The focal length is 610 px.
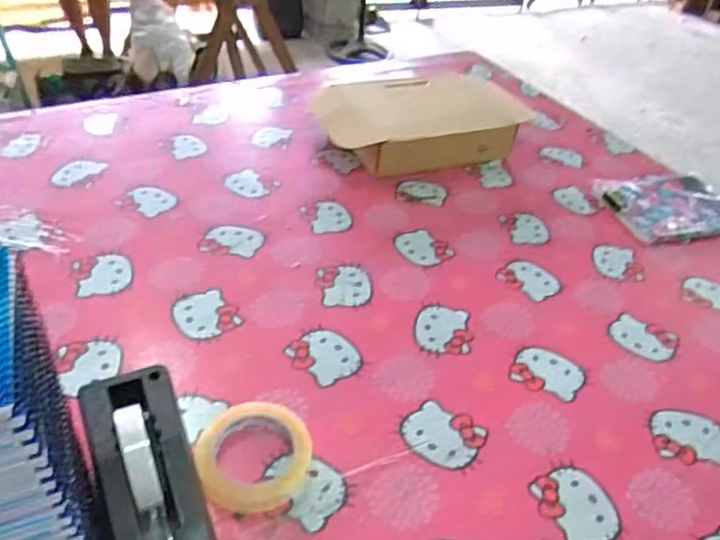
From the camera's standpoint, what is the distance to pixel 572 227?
0.95 metres

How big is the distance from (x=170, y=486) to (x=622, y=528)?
16.35 inches

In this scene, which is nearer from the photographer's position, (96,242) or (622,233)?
(96,242)

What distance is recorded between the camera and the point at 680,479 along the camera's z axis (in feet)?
2.04

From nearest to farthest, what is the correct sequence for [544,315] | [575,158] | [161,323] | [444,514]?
[444,514] < [161,323] < [544,315] < [575,158]

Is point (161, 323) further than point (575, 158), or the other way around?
point (575, 158)

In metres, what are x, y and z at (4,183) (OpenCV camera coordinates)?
(-0.523, -0.127, 0.900)

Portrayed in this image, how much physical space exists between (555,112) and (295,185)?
60.7cm

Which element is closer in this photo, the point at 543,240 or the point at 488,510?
the point at 488,510

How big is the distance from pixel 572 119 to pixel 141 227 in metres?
0.87

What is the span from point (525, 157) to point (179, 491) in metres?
0.85

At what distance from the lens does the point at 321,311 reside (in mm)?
758

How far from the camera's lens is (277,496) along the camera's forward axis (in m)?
0.57

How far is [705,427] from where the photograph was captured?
2.205ft

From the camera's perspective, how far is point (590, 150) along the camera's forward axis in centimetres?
118.2

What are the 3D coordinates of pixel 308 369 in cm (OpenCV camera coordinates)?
(-5.8, 11.1, 68.8)

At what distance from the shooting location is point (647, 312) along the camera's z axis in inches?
31.90

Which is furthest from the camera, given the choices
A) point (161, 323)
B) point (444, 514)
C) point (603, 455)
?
point (161, 323)

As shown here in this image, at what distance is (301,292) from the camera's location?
2.565 feet

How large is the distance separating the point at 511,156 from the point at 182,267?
0.61 m

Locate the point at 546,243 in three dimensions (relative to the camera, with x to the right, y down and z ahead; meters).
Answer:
(0.280, -0.040, 0.920)

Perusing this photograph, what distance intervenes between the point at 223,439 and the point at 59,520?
233 millimetres

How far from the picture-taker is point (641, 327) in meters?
0.78
